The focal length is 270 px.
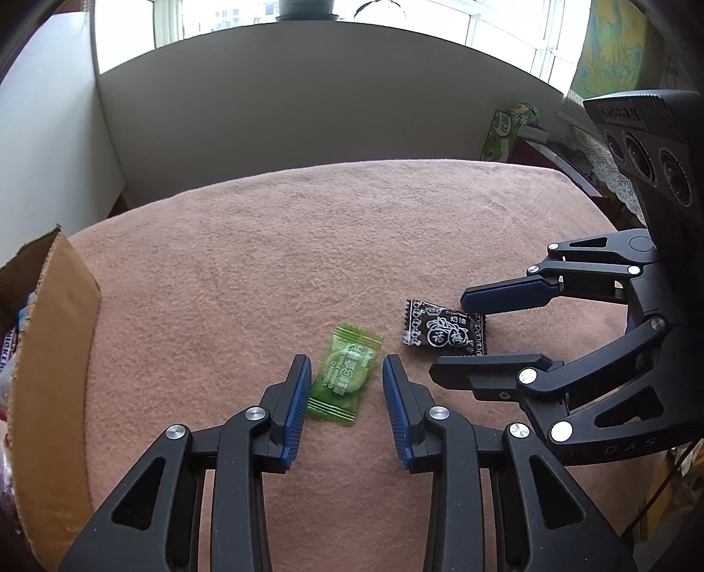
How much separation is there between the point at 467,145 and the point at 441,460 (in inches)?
37.00

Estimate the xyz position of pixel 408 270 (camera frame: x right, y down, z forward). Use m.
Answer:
(0.039, -0.014, 0.169)

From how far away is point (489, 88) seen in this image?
1.868ft

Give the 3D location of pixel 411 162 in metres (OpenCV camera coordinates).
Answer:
(0.070, -0.141, 0.263)

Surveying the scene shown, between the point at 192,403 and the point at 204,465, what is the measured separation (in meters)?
0.058

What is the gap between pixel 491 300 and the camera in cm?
13.5

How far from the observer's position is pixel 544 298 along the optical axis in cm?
11.6

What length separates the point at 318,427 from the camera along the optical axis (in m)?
0.109

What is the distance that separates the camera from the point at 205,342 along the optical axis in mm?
129

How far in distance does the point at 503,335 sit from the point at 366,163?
0.664ft

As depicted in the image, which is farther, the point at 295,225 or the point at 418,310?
the point at 295,225

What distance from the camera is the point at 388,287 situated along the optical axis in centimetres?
16.0

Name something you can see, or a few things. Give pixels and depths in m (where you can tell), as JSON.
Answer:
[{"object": "pinkish-brown blanket", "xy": [307, 246], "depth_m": 0.175}, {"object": "window", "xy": [396, 13]}, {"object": "white partition", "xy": [307, 101], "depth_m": 0.514}, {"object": "green carton", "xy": [499, 133], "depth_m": 0.668}]

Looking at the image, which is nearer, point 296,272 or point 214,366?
point 214,366

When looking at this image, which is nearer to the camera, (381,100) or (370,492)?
(370,492)

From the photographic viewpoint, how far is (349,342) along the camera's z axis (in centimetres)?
13.4

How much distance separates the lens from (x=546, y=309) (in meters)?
0.157

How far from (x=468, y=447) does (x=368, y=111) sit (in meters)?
0.722
